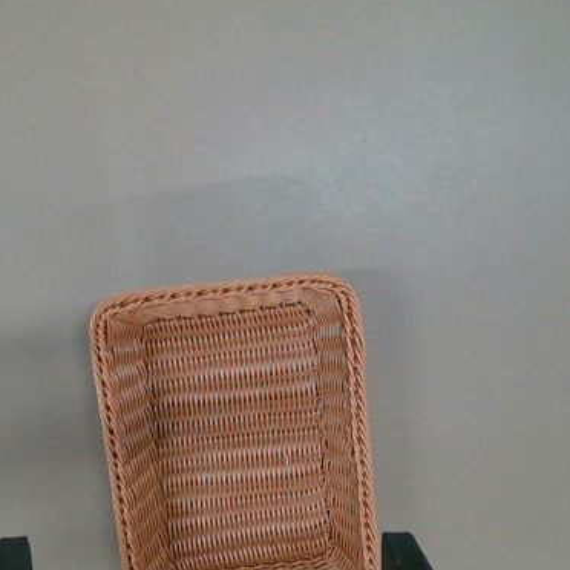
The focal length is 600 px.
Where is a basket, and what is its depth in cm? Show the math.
Position in the image: (232, 383)
Opposite edges: (110, 469), (367, 443)
Size in the image = sqrt((367 - 110)**2 + (469 - 443)**2) = 258 px
Physical size ~ 23.9 cm
Depth = focal length * physical size / size in the image = 600 * 23.9 / 258 = 55.6 cm
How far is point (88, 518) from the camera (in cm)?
62.0
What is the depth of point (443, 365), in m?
0.59
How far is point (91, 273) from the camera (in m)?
0.59
